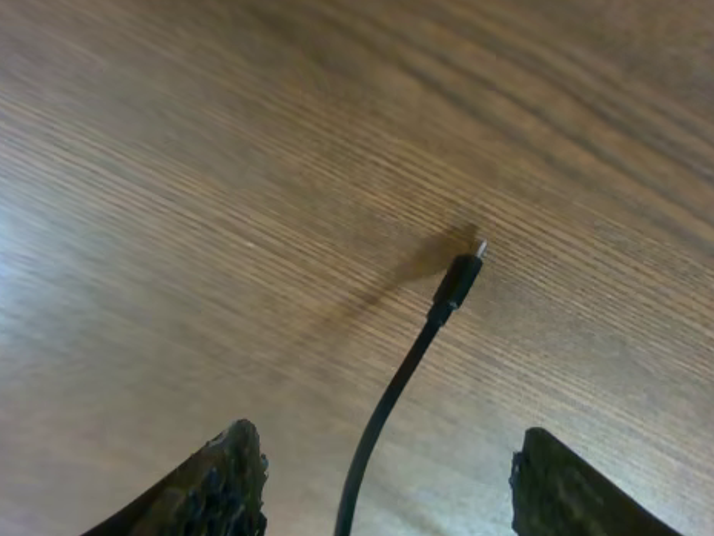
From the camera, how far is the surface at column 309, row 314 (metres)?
Depth: 0.179 m.
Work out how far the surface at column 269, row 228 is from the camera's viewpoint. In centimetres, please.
Depth: 17.6 cm.
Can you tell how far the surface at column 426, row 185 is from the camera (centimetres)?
The depth is 17.0 cm.
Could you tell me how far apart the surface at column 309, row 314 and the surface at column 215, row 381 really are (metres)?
It comes to 0.043 m.
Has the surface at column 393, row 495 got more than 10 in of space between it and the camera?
No
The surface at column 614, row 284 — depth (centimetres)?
16.8 cm or so.
